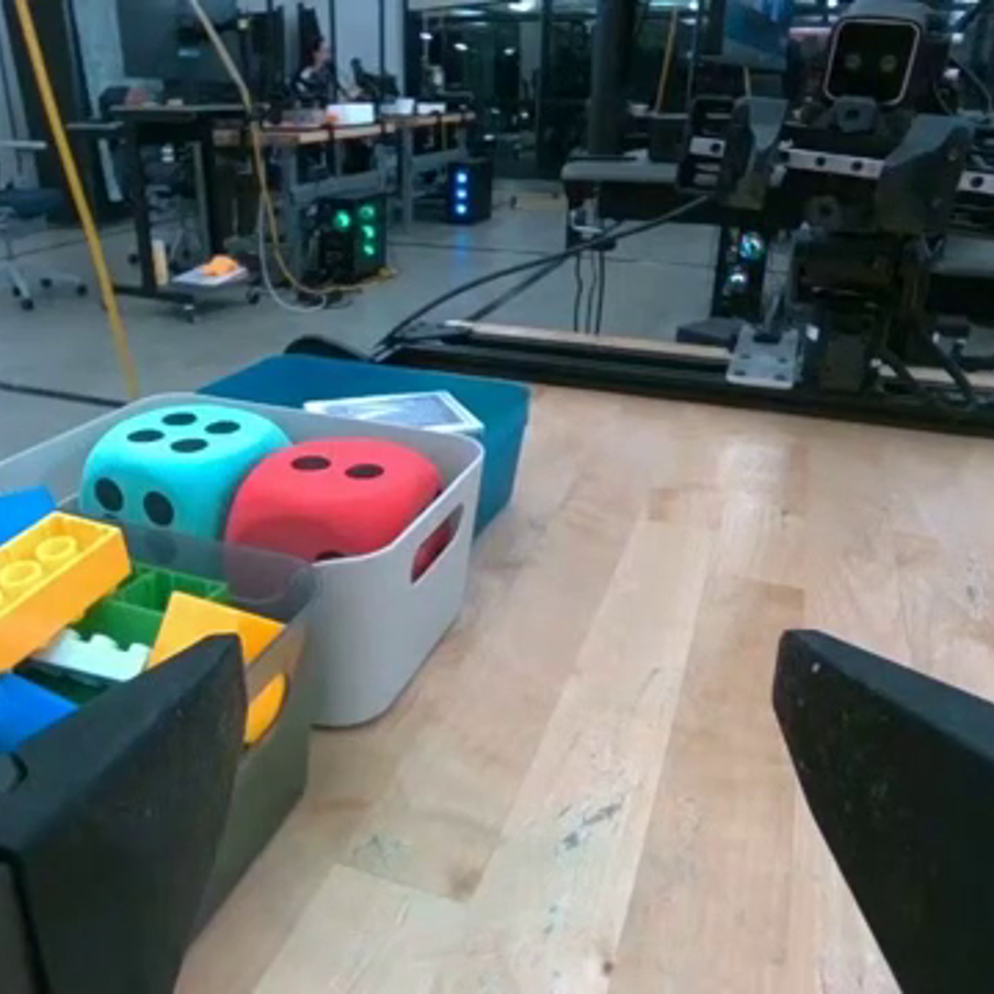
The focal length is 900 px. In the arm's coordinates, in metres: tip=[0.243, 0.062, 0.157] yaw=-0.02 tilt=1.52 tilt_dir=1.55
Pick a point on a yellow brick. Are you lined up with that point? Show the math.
Yellow brick: pixel (23, 592)
Where the gripper would land if lowered vertically: below the picture
Offset right in the picture ≈ -0.136 m
Offset up in the picture ≈ 0.157 m
Picture right, in the arm's axes = (cos(yaw), sin(yaw)) = (cos(-0.02), sin(-0.02)) = (1.000, -0.020)
Picture up, in the arm's axes = (-sin(yaw), cos(yaw)) = (0.020, 1.000)
Move = offset right × picture right + offset up × picture up = -0.136 × (1.000, -0.020) + 0.157 × (0.020, 1.000) = (-0.133, 0.160) m
Target = tip + move = (0.243, 0.062) + (-0.133, 0.160) = (0.110, 0.222) m
Distance to move = √((-0.133)² + 0.160²) = 0.208 m
Lined up (within 0.02 m)? 0.208 ≥ 0.02, so no
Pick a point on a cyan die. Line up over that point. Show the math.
Cyan die: pixel (172, 459)
Where the gripper would land if lowered vertically: below the picture
Offset right in the picture ≈ -0.120 m
Offset up in the picture ≈ 0.281 m
Picture right, in the arm's axes = (cos(yaw), sin(yaw)) = (cos(-0.02), sin(-0.02)) = (1.000, -0.020)
Picture up, in the arm's axes = (-sin(yaw), cos(yaw)) = (0.020, 1.000)
Move = offset right × picture right + offset up × picture up = -0.120 × (1.000, -0.020) + 0.281 × (0.020, 1.000) = (-0.114, 0.283) m
Target = tip + move = (0.243, 0.062) + (-0.114, 0.283) = (0.129, 0.345) m
Distance to move = √((-0.114)² + 0.283²) = 0.305 m
Lined up before moving (within 0.02 m)? 0.305 ≥ 0.02, so no
